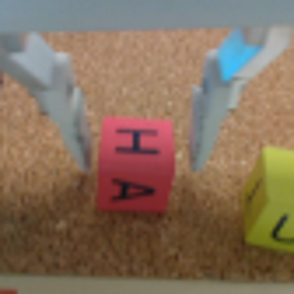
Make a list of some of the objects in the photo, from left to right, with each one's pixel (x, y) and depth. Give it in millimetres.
1. red letter block: [138, 159], 172 mm
2. yellow letter block: [267, 201], 164 mm

